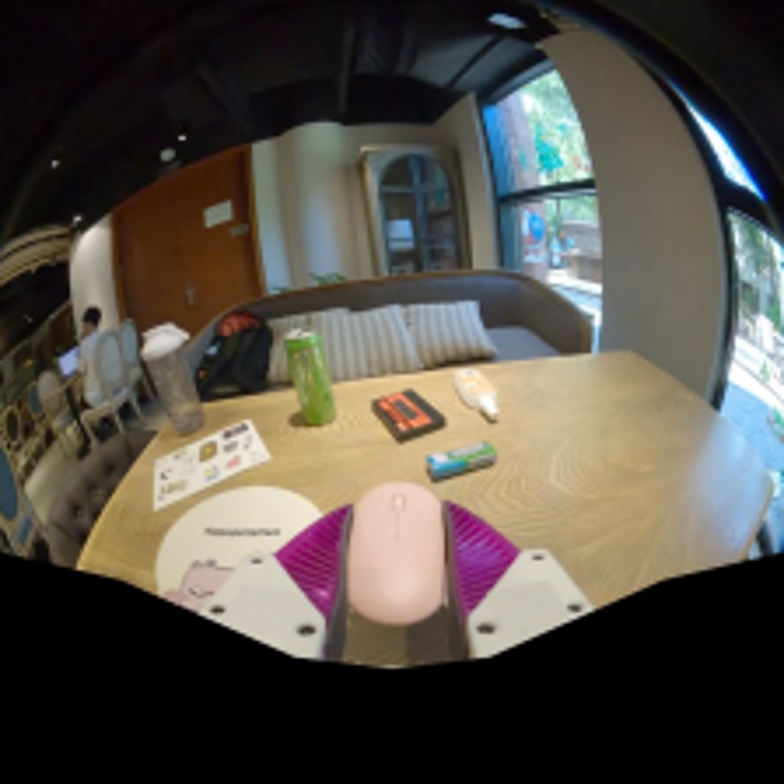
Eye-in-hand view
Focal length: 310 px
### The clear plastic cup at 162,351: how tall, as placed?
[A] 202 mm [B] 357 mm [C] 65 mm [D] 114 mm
[A] 202 mm

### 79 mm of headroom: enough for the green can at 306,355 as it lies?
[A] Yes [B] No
[B] No

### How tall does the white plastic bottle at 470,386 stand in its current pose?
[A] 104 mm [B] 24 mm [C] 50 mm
[B] 24 mm

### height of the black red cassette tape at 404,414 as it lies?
16 mm.

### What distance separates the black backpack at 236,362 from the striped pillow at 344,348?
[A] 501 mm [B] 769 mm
[A] 501 mm

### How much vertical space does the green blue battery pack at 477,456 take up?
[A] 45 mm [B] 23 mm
[B] 23 mm

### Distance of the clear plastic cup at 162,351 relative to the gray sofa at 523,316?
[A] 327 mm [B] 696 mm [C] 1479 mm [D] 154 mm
[C] 1479 mm

